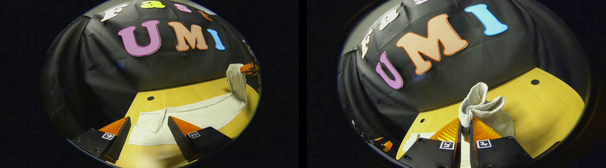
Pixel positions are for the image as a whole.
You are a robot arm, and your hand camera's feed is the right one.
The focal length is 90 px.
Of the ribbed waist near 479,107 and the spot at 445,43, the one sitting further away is the spot at 445,43.
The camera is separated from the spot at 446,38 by 40.5 centimetres.
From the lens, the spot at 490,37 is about 38.8 centimetres away.
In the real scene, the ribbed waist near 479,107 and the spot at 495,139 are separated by 8.0 centimetres, point to point.
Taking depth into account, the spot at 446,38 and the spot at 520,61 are 52.0 centimetres apart.
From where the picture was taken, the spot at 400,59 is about 46.2 centimetres away.
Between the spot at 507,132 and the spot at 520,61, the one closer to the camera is the spot at 507,132.
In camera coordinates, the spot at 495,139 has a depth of 5.9 centimetres.
